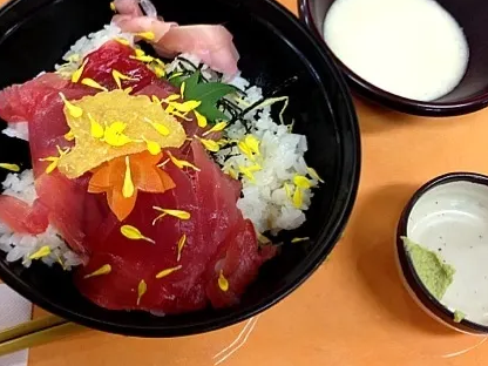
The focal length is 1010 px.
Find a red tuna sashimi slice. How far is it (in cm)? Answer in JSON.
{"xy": [167, 237], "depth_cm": 41.0}
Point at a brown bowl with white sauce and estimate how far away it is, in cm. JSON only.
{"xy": [415, 20], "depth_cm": 51.8}
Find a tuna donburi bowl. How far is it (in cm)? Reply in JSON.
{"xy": [148, 147], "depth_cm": 40.0}
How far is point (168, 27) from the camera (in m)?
0.468
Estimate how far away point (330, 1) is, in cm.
50.7
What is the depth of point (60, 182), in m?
0.418
